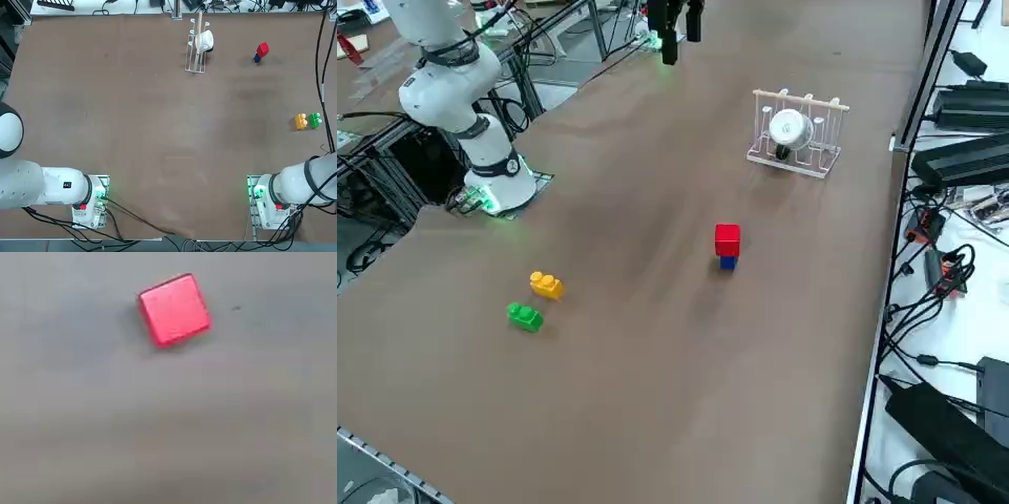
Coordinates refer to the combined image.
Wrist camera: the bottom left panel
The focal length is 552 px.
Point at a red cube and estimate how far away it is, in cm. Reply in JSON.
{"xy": [174, 312], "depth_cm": 45.6}
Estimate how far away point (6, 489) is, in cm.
59.8
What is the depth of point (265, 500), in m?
0.603
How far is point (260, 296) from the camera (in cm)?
56.2
